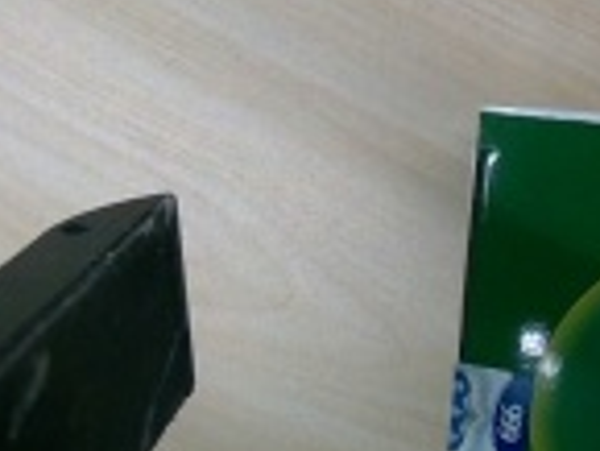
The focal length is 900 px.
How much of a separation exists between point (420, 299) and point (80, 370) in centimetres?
13.8

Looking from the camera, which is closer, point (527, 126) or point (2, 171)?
point (527, 126)

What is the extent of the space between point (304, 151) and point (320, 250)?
0.077ft

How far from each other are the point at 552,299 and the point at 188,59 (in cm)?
12.0

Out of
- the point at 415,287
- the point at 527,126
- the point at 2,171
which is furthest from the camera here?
the point at 2,171

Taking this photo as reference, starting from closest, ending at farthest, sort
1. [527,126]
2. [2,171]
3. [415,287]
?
[527,126] < [415,287] < [2,171]

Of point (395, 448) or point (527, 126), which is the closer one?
point (527, 126)

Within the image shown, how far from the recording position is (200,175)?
21.9 centimetres

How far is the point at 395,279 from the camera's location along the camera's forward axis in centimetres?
21.1

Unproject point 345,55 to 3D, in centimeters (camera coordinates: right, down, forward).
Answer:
(1.1, -3.9, 20.8)

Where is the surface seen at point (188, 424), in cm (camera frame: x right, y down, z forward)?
(-2.5, 4.7, 22.6)

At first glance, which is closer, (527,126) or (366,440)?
(527,126)

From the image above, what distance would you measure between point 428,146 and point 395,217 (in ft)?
0.059

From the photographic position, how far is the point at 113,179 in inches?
8.85

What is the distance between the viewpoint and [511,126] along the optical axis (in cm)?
12.4

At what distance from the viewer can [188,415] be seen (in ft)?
0.742

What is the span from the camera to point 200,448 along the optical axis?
226mm

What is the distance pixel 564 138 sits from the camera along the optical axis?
12.3 cm

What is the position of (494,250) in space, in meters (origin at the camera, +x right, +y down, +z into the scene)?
(0.028, 0.004, 0.127)

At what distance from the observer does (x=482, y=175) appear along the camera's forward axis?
0.127 metres

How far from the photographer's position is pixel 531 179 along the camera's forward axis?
0.125 metres

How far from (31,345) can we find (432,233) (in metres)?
0.144

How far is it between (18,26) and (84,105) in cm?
2.4
